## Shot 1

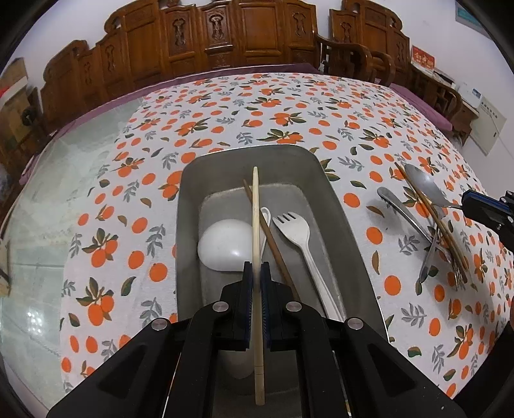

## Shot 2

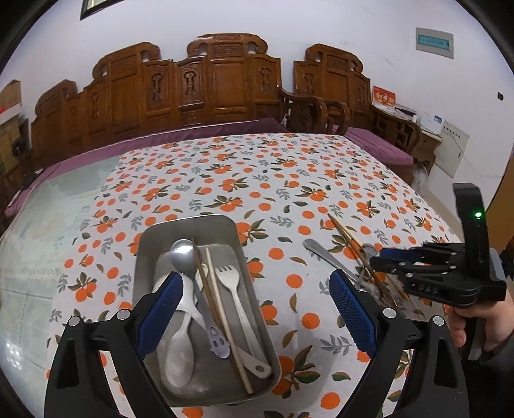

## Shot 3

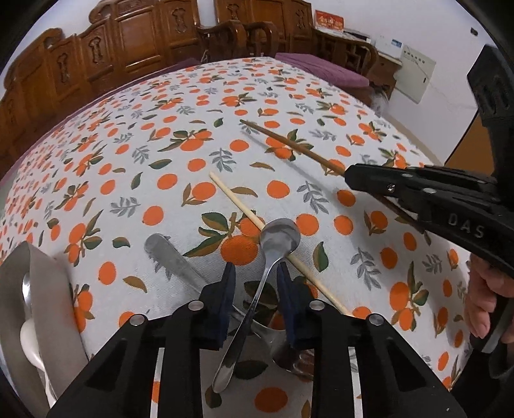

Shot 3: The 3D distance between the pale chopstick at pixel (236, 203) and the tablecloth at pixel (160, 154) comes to 117 millimetres.
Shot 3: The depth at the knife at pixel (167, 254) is 140 millimetres.
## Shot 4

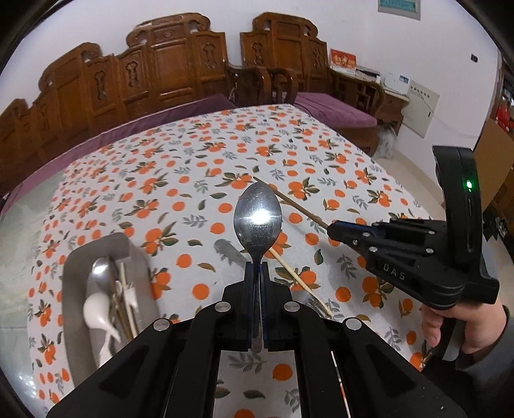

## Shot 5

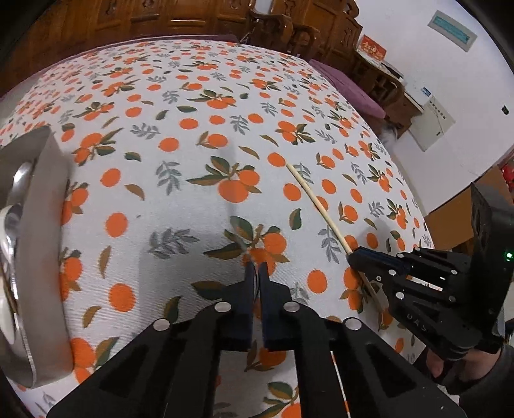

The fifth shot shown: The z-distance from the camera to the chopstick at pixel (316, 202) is 198 millimetres.
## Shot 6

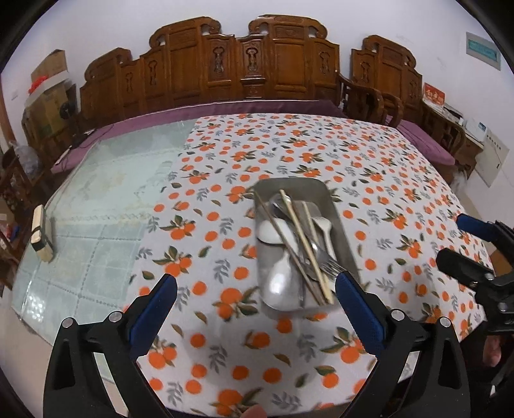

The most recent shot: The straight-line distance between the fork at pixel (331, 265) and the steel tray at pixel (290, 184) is 151 millimetres.
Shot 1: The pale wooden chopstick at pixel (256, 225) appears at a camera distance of 152 millimetres.
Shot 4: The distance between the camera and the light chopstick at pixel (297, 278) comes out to 230 millimetres.
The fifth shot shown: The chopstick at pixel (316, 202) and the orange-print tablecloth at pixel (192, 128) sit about 158 millimetres from each other.
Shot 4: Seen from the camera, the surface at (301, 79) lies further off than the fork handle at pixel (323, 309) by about 965 millimetres.
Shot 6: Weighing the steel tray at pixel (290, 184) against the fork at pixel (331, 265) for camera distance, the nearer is the fork.
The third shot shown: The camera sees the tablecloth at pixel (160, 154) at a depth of 202 millimetres.
